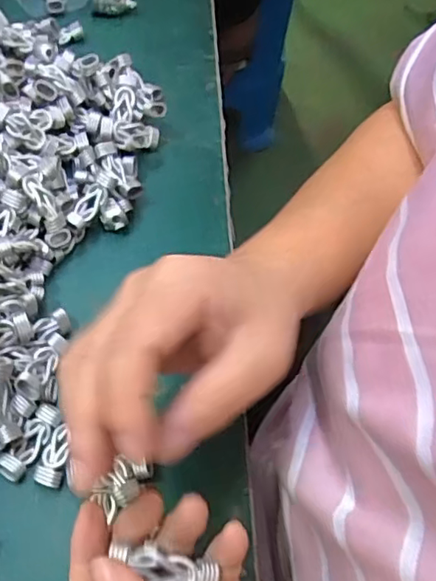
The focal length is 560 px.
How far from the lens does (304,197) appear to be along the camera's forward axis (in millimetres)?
332

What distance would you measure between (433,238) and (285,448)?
13.1cm

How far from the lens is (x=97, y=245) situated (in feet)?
1.218

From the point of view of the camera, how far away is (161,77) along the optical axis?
464mm

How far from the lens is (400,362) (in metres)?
0.244

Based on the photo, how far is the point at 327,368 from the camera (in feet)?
0.950

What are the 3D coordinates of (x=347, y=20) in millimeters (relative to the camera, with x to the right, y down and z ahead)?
(353, -787, 1864)

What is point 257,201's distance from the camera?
1494mm

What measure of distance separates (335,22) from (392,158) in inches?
66.27

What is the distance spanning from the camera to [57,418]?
0.955 ft

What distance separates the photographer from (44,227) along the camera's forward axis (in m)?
0.348

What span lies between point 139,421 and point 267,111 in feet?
4.218

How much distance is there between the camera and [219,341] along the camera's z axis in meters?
0.229

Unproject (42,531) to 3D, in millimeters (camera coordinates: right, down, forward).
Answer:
(-92, 125, 270)

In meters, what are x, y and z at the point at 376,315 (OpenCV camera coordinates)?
(0.065, 0.012, 0.259)

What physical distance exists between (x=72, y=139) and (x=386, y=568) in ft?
1.052

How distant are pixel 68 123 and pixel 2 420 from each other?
219mm

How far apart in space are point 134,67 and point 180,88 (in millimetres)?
42
